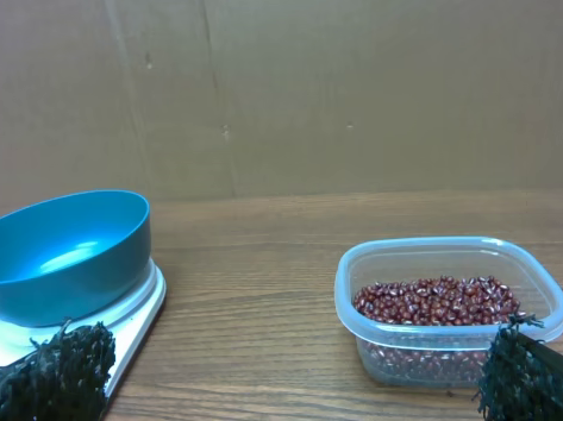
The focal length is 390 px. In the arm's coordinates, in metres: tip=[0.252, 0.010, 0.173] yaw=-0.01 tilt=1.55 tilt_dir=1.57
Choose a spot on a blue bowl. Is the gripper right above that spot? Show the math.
Blue bowl: at (83, 236)
Where the gripper would land: below the picture
Offset right in the picture ≈ -0.260 m
Offset up in the picture ≈ 0.299 m
Picture right, in the arm's axes = (cos(yaw), sin(yaw)) = (cos(-0.01), sin(-0.01)) = (1.000, -0.010)
Picture up, in the arm's axes = (-sin(yaw), cos(yaw)) = (0.010, 1.000)
Move = offset right × picture right + offset up × picture up = -0.260 × (1.000, -0.010) + 0.299 × (0.010, 1.000) = (-0.257, 0.302) m
New position = tip + move = (0.252, 0.010) + (-0.257, 0.302) = (-0.005, 0.312) m
Distance to move = √((-0.257)² + 0.302²) = 0.397 m
Lined up (within 0.02 m)? 0.397 ≥ 0.02, so no
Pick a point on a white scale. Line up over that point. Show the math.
White scale: at (1, 344)
Where the gripper would land: below the picture
Offset right in the picture ≈ -0.280 m
Offset up in the picture ≈ 0.176 m
Picture right, in the arm's axes = (cos(yaw), sin(yaw)) = (cos(-0.01), sin(-0.01)) = (1.000, -0.010)
Picture up, in the arm's axes = (-sin(yaw), cos(yaw)) = (0.010, 1.000)
Move = offset right × picture right + offset up × picture up = -0.280 × (1.000, -0.010) + 0.176 × (0.010, 1.000) = (-0.278, 0.179) m
New position = tip + move = (0.252, 0.010) + (-0.278, 0.179) = (-0.026, 0.189) m
Distance to move = √((-0.278)² + 0.179²) = 0.331 m
Already lined up (within 0.02 m)? 0.331 ≥ 0.02, so no
